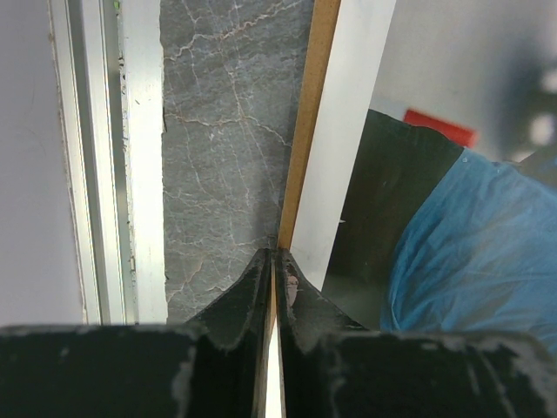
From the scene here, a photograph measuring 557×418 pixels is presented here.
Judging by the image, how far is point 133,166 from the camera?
17.3 cm

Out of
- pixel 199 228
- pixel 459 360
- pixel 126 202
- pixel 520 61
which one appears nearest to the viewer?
pixel 459 360

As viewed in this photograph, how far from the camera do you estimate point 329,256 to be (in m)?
0.148

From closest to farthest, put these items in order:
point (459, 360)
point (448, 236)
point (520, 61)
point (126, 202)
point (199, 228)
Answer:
point (459, 360)
point (520, 61)
point (448, 236)
point (199, 228)
point (126, 202)

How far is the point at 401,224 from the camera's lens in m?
0.139

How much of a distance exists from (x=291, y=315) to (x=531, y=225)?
9.9 cm

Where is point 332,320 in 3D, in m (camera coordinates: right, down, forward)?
(0.011, 0.024, 0.079)

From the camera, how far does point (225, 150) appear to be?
0.472 ft

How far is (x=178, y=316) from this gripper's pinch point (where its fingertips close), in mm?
61

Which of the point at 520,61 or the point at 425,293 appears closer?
the point at 520,61

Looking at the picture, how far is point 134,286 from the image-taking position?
20.0 centimetres

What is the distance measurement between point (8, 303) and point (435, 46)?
0.229 m

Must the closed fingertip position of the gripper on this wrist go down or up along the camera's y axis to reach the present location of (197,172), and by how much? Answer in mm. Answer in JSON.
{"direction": "up", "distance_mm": 33}

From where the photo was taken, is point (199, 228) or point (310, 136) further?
point (199, 228)

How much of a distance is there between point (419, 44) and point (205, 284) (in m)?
0.125

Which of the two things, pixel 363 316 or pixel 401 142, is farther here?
pixel 363 316

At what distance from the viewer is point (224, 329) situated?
7.4 centimetres

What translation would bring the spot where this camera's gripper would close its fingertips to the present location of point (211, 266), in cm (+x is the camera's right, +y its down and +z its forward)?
(-2.7, 0.6, 1.4)

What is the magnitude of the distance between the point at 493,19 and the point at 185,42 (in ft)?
0.327

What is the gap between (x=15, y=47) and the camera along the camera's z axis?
17.4cm

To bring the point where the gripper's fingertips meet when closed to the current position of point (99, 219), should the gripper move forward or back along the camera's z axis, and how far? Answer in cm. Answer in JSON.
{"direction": "forward", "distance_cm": 6.1}

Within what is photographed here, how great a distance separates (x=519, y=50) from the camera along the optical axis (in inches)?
4.48

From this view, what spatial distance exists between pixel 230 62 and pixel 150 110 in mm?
49

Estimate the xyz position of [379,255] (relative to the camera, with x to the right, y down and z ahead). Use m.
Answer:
(0.039, 0.018, 0.145)

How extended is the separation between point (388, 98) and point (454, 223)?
0.051 metres

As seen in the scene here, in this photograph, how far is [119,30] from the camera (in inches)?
6.06

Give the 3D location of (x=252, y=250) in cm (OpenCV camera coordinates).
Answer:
(-1.1, 1.7, 15.6)
